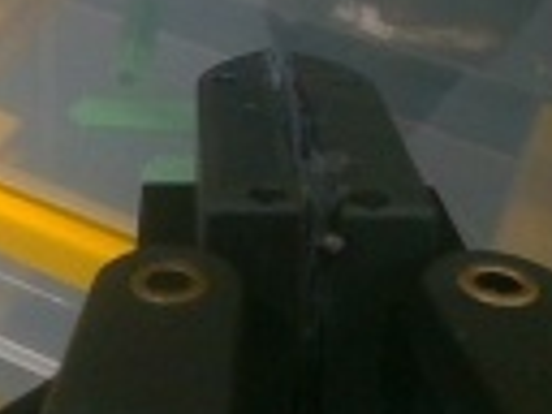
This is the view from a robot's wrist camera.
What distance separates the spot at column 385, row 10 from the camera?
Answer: about 93 mm
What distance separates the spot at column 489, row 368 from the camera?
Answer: about 68 mm
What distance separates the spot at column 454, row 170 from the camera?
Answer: about 94 mm
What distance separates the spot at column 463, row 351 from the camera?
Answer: about 70 mm
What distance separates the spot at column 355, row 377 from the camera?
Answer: about 85 mm
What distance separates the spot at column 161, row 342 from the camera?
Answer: about 67 mm
